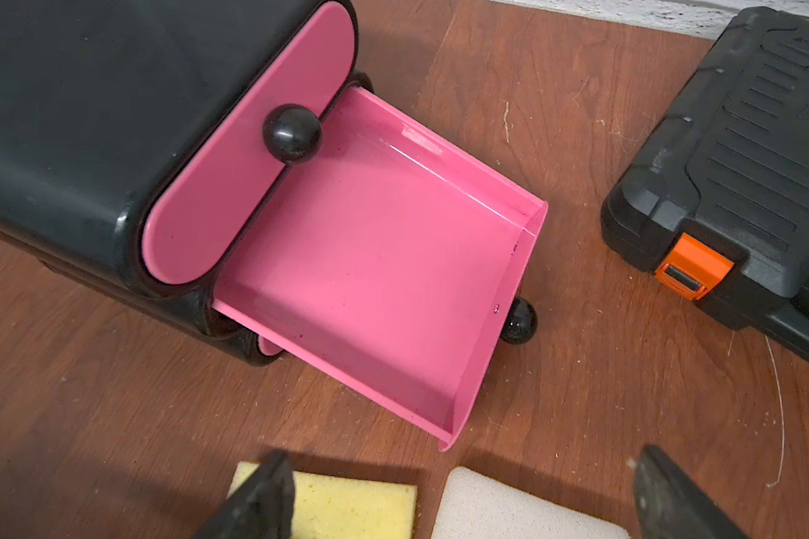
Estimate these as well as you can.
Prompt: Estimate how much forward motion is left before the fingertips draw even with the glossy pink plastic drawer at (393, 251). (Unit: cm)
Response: 20.2

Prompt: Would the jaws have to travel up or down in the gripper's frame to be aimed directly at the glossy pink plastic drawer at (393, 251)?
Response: down

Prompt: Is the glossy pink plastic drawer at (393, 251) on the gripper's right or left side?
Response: left

